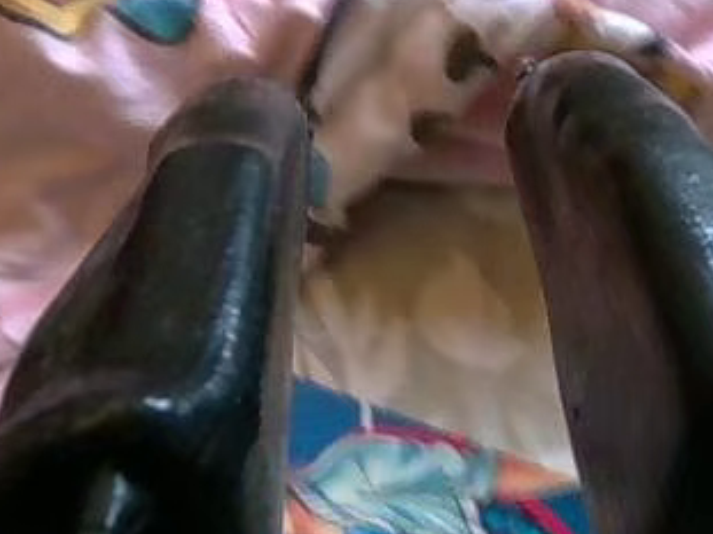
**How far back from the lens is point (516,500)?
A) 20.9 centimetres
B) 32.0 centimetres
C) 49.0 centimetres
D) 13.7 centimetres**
B

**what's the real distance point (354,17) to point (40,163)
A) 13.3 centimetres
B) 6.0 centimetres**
A

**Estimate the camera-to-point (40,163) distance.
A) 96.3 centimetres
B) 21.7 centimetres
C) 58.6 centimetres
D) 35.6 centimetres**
D

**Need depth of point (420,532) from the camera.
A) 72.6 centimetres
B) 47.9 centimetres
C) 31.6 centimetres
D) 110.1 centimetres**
C

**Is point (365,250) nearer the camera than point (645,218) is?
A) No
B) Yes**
A

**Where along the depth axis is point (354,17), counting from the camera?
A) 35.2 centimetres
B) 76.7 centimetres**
A

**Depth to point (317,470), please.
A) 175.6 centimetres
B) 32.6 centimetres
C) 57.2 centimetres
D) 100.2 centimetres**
B

